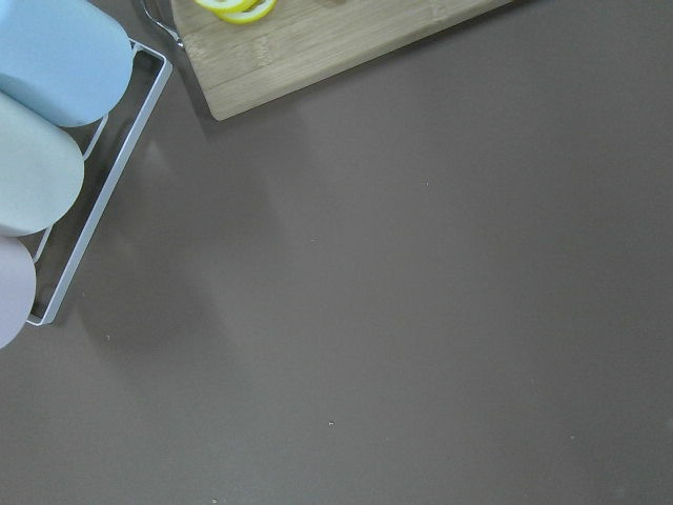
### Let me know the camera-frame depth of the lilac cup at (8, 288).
28.0 centimeters

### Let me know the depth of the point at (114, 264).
38.7 centimeters

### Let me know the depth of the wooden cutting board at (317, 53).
36.7 centimeters

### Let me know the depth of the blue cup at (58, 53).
25.7 centimeters

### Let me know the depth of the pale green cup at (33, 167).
27.1 centimeters

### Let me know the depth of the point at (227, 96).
36.9 centimeters

